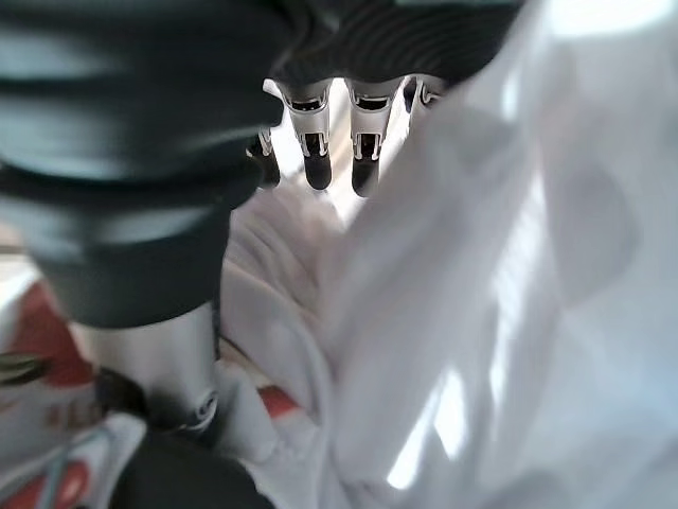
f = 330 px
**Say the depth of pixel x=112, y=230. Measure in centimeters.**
From the viewpoint of this photo, pixel x=112, y=230 is 5.7 cm away.

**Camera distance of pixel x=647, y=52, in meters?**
In this image, the depth of pixel x=647, y=52 is roughly 0.128 m.

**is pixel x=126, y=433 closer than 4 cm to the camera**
no

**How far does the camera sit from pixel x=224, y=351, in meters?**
From where the picture was taken, pixel x=224, y=351 is about 0.105 m away.

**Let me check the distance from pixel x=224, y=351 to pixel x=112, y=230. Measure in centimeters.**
Pixel x=224, y=351 and pixel x=112, y=230 sit about 5.8 cm from each other.

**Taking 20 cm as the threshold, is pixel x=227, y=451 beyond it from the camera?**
no

